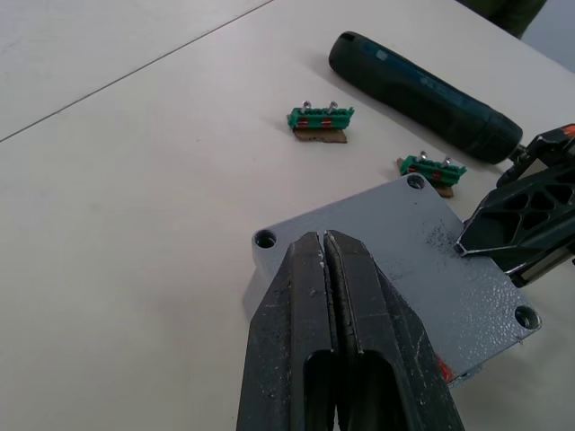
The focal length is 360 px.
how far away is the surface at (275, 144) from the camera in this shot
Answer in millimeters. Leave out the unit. 251
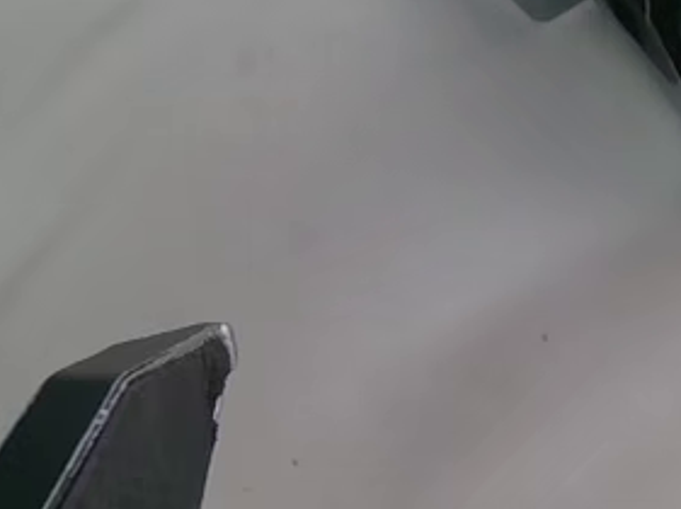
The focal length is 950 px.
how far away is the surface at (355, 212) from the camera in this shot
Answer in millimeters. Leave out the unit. 209
